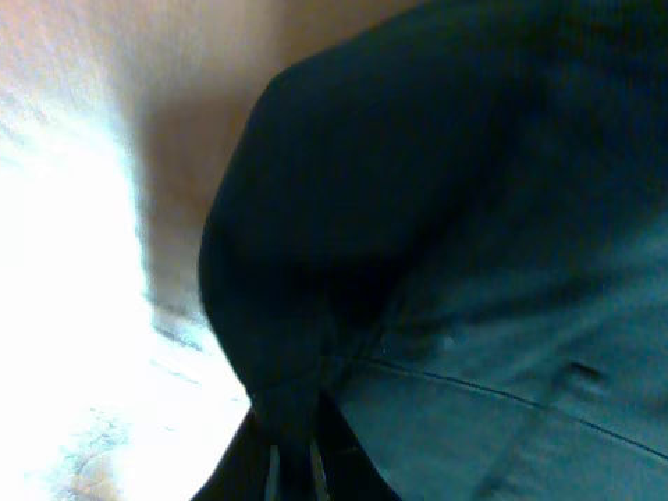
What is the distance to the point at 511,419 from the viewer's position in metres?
0.152

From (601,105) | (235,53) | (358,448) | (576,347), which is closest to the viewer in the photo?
(358,448)

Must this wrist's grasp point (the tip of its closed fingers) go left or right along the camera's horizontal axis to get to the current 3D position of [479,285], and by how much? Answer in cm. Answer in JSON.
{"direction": "right", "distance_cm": 5.0}

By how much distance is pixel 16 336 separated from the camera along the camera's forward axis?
109 mm

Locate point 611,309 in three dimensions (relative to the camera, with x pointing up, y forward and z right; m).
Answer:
(-0.018, 0.144, 0.084)

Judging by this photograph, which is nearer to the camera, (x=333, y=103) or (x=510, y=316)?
(x=333, y=103)

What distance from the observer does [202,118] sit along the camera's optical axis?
0.339ft

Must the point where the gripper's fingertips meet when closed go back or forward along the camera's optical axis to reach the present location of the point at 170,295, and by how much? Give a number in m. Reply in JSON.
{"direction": "forward", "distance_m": 0.020}

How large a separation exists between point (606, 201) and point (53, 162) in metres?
0.143

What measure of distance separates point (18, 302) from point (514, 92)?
0.442 feet

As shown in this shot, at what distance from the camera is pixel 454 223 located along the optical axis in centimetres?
12.5

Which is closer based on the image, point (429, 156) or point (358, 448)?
point (358, 448)

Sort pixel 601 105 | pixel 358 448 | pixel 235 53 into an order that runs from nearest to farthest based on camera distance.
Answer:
pixel 358 448 < pixel 235 53 < pixel 601 105

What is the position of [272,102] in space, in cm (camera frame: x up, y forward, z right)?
(3.5, 10.5, -1.5)

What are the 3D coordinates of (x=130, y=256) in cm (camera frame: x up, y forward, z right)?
(-0.2, 10.9, -5.1)

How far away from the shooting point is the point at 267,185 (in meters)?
0.108

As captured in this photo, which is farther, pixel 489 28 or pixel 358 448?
pixel 489 28

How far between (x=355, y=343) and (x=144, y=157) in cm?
7.5

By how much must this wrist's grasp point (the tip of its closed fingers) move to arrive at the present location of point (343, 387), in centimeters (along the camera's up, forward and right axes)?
(-0.6, 3.7, 1.2)

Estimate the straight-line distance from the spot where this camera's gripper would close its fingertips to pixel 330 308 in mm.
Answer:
36

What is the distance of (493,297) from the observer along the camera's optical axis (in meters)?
0.134

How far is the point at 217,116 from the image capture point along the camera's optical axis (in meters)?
0.104

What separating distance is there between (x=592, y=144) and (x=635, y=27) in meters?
0.028

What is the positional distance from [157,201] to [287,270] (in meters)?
0.037

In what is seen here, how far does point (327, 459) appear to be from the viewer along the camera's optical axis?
0.216 feet

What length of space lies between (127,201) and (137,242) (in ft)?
0.035

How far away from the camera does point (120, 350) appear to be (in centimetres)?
11.6
